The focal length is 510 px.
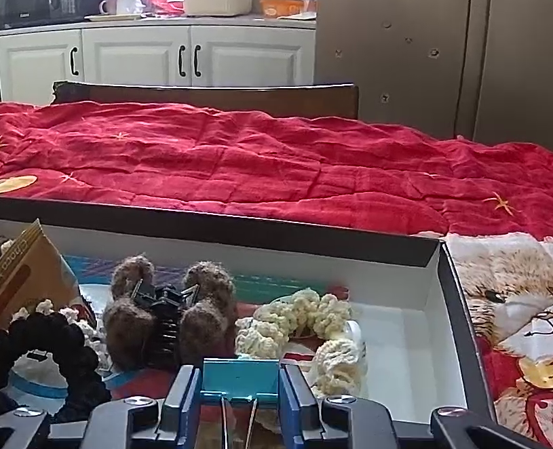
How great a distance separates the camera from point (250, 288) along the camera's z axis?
246mm

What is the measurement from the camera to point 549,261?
29.0 centimetres

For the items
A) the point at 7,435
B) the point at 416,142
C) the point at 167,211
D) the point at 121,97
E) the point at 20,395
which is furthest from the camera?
the point at 121,97

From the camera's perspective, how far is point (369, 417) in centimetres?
8.9

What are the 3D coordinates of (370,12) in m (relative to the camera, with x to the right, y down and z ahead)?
(0.249, -0.551, 1.218)

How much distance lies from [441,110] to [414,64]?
144 mm

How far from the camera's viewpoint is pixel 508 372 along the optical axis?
0.686ft

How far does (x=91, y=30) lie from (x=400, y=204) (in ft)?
5.694

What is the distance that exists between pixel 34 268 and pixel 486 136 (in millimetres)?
1309

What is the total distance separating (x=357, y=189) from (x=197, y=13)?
1577mm

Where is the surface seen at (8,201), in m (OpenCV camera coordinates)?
(-0.155, -0.015, 0.265)

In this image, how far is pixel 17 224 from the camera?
0.266m

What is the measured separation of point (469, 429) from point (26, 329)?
0.516 ft

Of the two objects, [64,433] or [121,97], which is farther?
[121,97]

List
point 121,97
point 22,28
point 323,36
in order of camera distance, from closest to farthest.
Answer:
1. point 121,97
2. point 323,36
3. point 22,28

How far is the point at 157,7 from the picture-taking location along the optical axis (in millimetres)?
1821

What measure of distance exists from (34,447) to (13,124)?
0.521 meters

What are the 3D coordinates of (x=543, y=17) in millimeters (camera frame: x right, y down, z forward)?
(709, -552, 1119)

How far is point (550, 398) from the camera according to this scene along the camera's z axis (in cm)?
19.2

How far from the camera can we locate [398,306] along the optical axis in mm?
238

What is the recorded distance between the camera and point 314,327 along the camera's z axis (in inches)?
8.22

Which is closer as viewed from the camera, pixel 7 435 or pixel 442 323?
pixel 7 435

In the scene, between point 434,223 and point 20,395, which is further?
point 434,223
